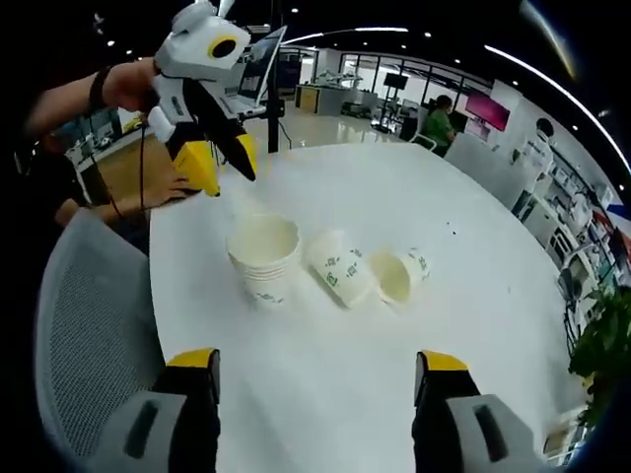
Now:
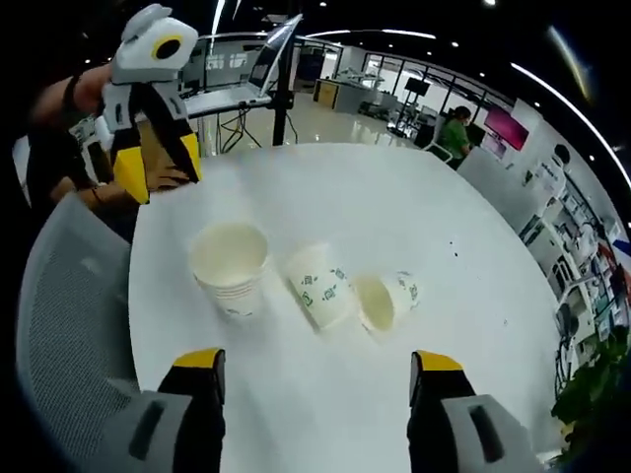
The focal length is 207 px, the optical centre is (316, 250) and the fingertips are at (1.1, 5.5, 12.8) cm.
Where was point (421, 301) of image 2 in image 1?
[431, 271]
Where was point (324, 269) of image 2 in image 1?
[344, 251]
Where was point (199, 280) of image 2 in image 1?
[238, 262]
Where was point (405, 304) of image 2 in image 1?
[417, 275]
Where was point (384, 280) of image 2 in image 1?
[398, 255]
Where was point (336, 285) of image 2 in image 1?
[356, 263]
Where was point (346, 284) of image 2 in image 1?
[364, 262]
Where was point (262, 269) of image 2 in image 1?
[295, 251]
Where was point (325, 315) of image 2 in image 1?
[350, 291]
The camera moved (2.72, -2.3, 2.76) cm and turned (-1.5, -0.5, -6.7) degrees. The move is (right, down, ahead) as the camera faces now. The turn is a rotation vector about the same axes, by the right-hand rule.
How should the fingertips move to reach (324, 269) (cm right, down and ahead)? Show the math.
Match in image 1: (344, 251)
Lens distortion: small
With the camera's turn undone = (344, 251) rotated by (1.5, 0.5, 6.7) degrees = (346, 249)
Disparity in x = 346 - 324 = 22 px
Pixels from centre = 346 - 316 = 30 px
Depth = (focal length · move right - pixels from centre · move ahead) / disparity = (207 · 2.72 - 30 · 2.76) / 22 = (563.04 - 82.8) / 22 = 480.24 / 22 = 21.8 cm
Right of the camera = (x - centre x) · depth / focal length = (324 - 316) · 21.8 / 207 = 0.8 cm
Down from the camera = (y - centre y) · depth / focal length = (269 - 250) · 21.8 / 207 = 2.0 cm
Offset = (right, down, depth) - fingertips = (0.8, 2.0, 21.8) - (1.1, 5.5, 12.8) = (-0.3, -3.5, 9.0) cm
Between the fingers? no
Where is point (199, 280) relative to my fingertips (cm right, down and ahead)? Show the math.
Match in image 1: (238, 262)
Lens distortion: too large to triangulate
Depth ≈ 14.6 cm
Right of the camera ≈ -9.4 cm
Down from the camera ≈ 2.4 cm
Offset = (right, down, depth) - fingertips = (-9.4, 2.4, 14.6) - (1.1, 5.5, 12.8) = (-10.5, -3.1, 1.8) cm
Between the fingers? no
